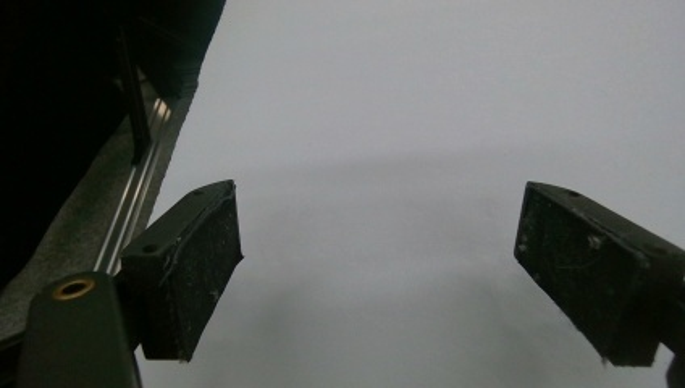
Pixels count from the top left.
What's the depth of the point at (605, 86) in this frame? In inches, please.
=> 6.7 inches, roughly.
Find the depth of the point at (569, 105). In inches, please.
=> Around 6.7 inches.
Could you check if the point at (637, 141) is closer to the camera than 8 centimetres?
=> no
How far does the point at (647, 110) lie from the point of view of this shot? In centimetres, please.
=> I'd estimate 15.9 centimetres.
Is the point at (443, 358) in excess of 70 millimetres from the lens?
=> yes
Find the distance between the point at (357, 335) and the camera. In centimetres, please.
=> Depth: 12.6 centimetres.
